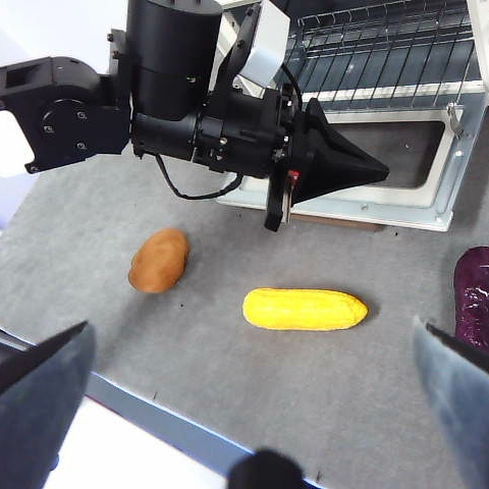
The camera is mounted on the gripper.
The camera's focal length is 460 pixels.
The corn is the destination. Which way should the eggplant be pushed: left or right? Left.
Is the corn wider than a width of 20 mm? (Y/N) Y.
